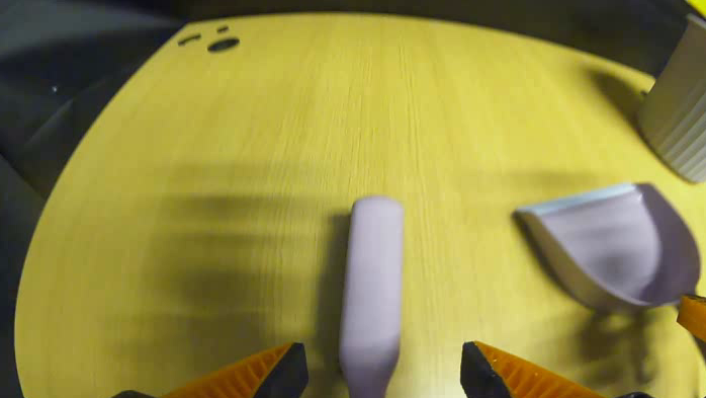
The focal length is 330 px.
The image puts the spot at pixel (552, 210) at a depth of 26 centimetres.
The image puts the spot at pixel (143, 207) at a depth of 28 centimetres.
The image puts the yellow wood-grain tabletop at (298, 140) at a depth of 32 centimetres.
